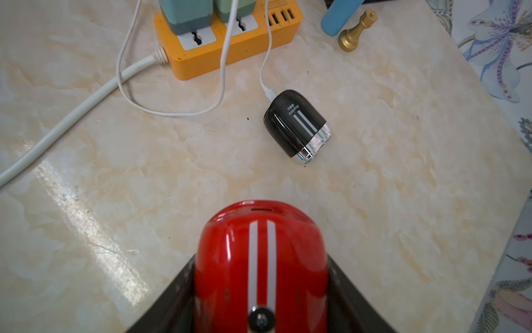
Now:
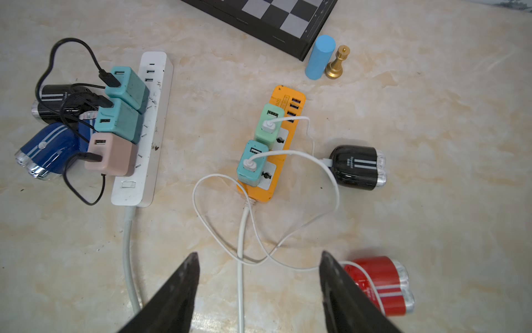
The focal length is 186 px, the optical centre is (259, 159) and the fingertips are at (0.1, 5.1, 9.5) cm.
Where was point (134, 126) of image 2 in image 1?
out of view
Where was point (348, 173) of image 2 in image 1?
[280, 116]
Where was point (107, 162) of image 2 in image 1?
out of view
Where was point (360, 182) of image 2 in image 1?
[282, 132]
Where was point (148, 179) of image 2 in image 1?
out of view
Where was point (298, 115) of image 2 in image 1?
[282, 31]
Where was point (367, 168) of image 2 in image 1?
[303, 127]
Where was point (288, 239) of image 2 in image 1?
[169, 126]
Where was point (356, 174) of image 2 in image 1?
[287, 124]
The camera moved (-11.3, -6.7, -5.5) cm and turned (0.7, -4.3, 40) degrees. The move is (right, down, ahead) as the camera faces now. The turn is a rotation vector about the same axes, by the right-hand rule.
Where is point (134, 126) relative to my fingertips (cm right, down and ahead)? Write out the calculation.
Same point in image 1: out of view, so can't triangulate
Depth by eye: about 24.9 cm
Right of the camera: about -16.7 cm
Down from the camera: about -4.2 cm
From the fingertips = (right, down, depth) - fingertips = (-16.7, -4.2, 24.9) - (0.1, 5.1, 9.5) = (-16.8, -9.3, 15.4) cm
Between the fingers? no
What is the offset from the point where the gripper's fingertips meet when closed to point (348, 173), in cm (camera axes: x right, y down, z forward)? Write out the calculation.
Same point in image 1: (280, 116)
Lens distortion: small
Corrected for the turn = (280, 116) rotated by (-0.7, 4.3, -40) degrees = (261, 110)
Parallax in x = 261 - 348 = -87 px
Pixels from centre = 261 - 259 = 2 px
Depth = (focal length * move right - pixels from centre * move ahead) / parallax = (186 * (-11.3) - 2 * (-5.5)) / (-87) = (-2101.8 - (-11)) / (-87) = -2090.8 / (-87) = 24.0 cm
Right of the camera = (x - centre x) * depth / focal length = (348 - 259) * 24.0 / 186 = 11.5 cm
Down from the camera = (y - centre y) * depth / focal length = (173 - 159) * 24.0 / 186 = 1.8 cm
From the fingertips = (right, down, depth) - fingertips = (11.5, 1.8, 24.0) - (0.1, 5.1, 9.5) = (11.4, -3.3, 14.5) cm
Between the fingers? no
